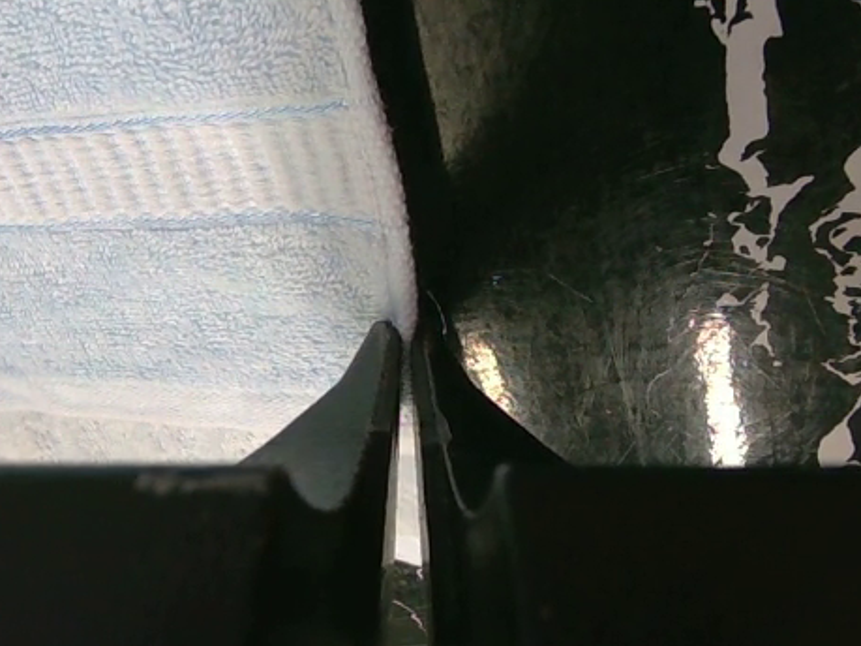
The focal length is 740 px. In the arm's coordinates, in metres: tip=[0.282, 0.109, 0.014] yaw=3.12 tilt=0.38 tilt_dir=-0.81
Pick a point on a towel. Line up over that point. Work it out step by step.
Towel: at (109, 224)
Going straight down, the gripper lands at: (414, 322)
Offset right in the image ~ -0.069 m
Offset up in the image ~ 0.014 m
Image right, in the arm's axes = (cos(yaw), sin(yaw)) = (cos(3.12), sin(3.12)) = (-1.000, 0.022)
Image up, in the arm's axes = (-sin(yaw), cos(yaw)) = (-0.022, -1.000)
Move = offset right * image right + offset up * image up = -0.069 * (-1.000, 0.022) + 0.014 * (-0.022, -1.000) = (0.069, -0.016) m
Goal = tip + move = (0.282, 0.109) + (0.069, -0.016) = (0.351, 0.093) m
Length of the move = sqrt(0.069**2 + (-0.016)**2) = 0.071 m
Lined up before the move (within 0.02 m)? 0.071 >= 0.02, so no
